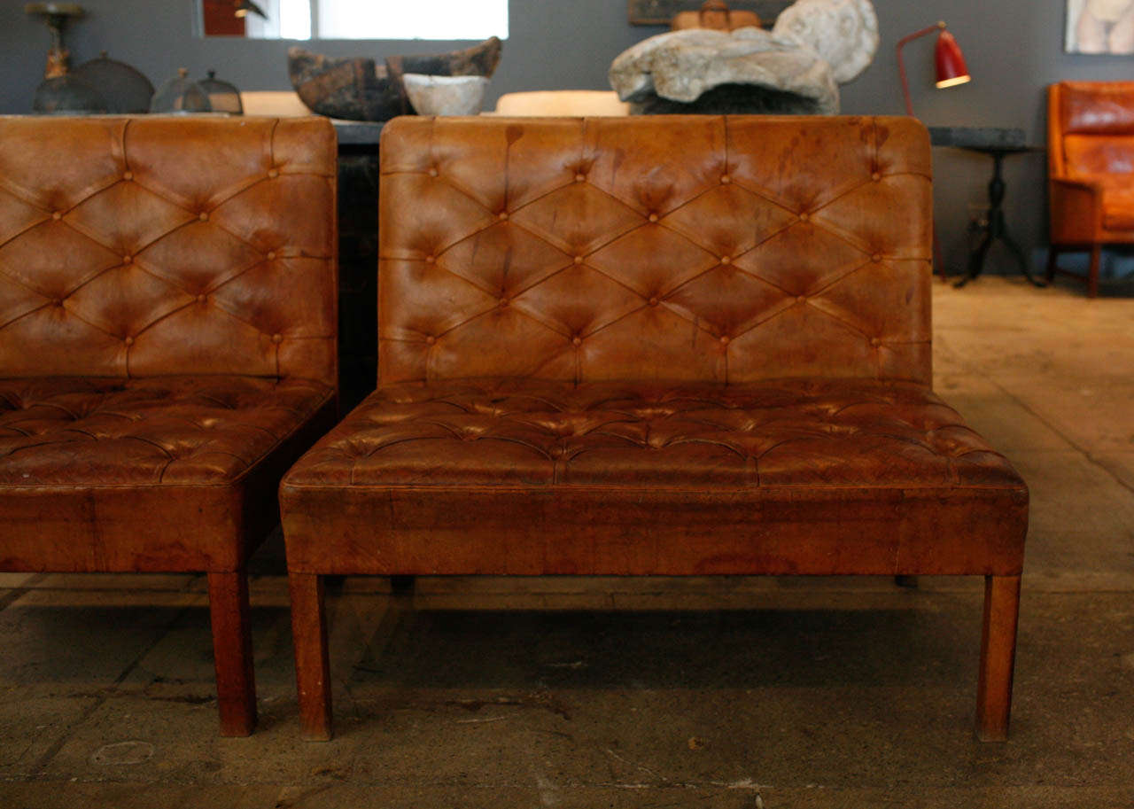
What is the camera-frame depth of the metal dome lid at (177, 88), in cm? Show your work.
Opposite edges: (150, 108), (212, 108)
Real size parallel to the image plane ≈ 15.0 cm
Size in pixels = 212 - 150 = 62 px
Focal length ≈ 1080 px
Depth = focal length · real size / size in pixels = 1080 · 15.0 / 62 = 261.3 cm
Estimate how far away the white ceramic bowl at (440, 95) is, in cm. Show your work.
Opposite edges: (405, 91), (485, 94)
Real size parallel to the image plane ≈ 16.2 cm
Size in pixels = √((485 - 405)² + (94 - 91)²) = 80 px
Depth = focal length · real size / size in pixels = 1080 · 16.2 / 80 = 218.7 cm
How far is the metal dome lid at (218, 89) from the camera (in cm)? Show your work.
Opposite edges: (210, 69), (233, 115)
Real size parallel to the image plane ≈ 13.2 cm
Size in pixels = √((233 - 210)² + (115 - 69)²) = 51 px
Depth = focal length · real size / size in pixels = 1080 · 13.2 / 51 = 279.5 cm
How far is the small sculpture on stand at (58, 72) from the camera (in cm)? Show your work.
Opposite edges: (62, 2), (69, 114)
Real size parallel to the image plane ≈ 27.5 cm
Size in pixels = √((69 - 62)² + (114 - 2)²) = 112 px
Depth = focal length · real size / size in pixels = 1080 · 27.5 / 112 = 265.2 cm
